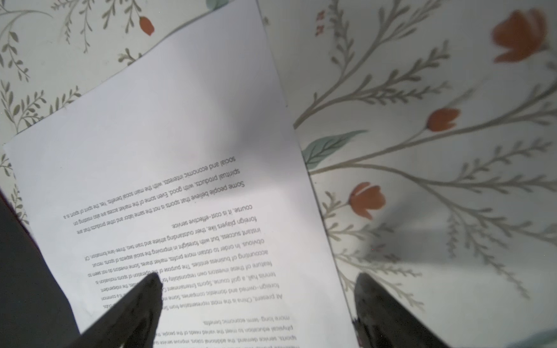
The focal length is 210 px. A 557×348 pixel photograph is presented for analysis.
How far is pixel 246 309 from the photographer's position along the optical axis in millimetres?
129

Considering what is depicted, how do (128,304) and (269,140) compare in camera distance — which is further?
(269,140)

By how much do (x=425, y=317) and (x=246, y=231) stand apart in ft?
0.305

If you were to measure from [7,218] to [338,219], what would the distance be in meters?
0.253

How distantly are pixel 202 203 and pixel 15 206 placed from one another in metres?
0.170

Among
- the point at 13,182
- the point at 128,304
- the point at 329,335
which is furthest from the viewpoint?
the point at 13,182

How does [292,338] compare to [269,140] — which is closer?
[269,140]

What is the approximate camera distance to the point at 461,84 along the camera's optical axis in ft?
0.280

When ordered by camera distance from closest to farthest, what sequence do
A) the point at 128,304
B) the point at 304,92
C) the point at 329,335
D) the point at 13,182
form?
the point at 128,304 < the point at 304,92 < the point at 329,335 < the point at 13,182

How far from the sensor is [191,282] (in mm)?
133

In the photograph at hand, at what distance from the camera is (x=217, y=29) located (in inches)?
3.78

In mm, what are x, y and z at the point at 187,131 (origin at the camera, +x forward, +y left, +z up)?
(110, 49, 22)

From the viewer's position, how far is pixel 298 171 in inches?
4.11

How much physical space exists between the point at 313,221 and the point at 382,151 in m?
0.044

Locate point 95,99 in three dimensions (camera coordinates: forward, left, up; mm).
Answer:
(117, 110, 42)

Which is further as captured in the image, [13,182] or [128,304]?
[13,182]

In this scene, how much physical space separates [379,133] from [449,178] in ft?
0.105

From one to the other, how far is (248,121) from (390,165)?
66 millimetres

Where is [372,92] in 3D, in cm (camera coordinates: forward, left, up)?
(9.1, -3.9, 3.2)

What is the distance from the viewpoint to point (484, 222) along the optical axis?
0.312 feet

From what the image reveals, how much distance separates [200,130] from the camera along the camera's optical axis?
0.358 feet

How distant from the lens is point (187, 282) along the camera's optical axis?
0.438 feet

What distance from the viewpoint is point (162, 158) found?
117 millimetres
